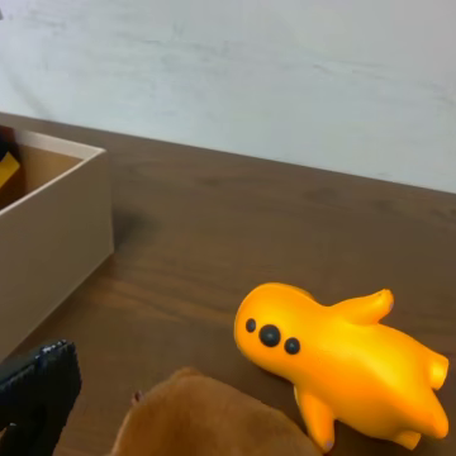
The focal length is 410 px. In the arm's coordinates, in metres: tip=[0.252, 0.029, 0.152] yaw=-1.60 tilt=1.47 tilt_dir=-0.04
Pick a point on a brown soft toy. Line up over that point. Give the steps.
Brown soft toy: at (193, 417)
Going straight down, the gripper lands: below the picture
Offset right in the picture ~ -0.028 m
Offset up in the picture ~ 0.058 m
Picture right, in the arm's axes = (cos(yaw), sin(yaw)) = (cos(-1.60), sin(-1.60)) = (-0.029, -1.000)
Picture up, in the arm's axes = (-sin(yaw), cos(yaw)) = (1.000, -0.029)
Move = offset right * picture right + offset up * picture up = -0.028 * (-0.029, -1.000) + 0.058 * (1.000, -0.029) = (0.059, 0.026) m
Goal = tip + move = (0.252, 0.029) + (0.059, 0.026) = (0.311, 0.055) m
Distance to move = sqrt(0.059**2 + 0.026**2) = 0.064 m
Lined up already (within 0.02 m)? 0.064 >= 0.02, so no
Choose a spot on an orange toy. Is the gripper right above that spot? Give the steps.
Orange toy: at (365, 374)
Going straight down, the gripper lands: below the picture
Offset right in the picture ~ 0.064 m
Offset up in the picture ~ 0.097 m
Picture right, in the arm's axes = (cos(yaw), sin(yaw)) = (cos(-1.60), sin(-1.60)) = (-0.029, -1.000)
Picture up, in the arm's axes = (-sin(yaw), cos(yaw)) = (1.000, -0.029)
Move = offset right * picture right + offset up * picture up = 0.064 * (-0.029, -1.000) + 0.097 * (1.000, -0.029) = (0.095, -0.067) m
Goal = tip + move = (0.252, 0.029) + (0.095, -0.067) = (0.347, -0.038) m
Distance to move = sqrt(0.095**2 + (-0.067)**2) = 0.116 m
Lined up (within 0.02 m)? 0.116 >= 0.02, so no
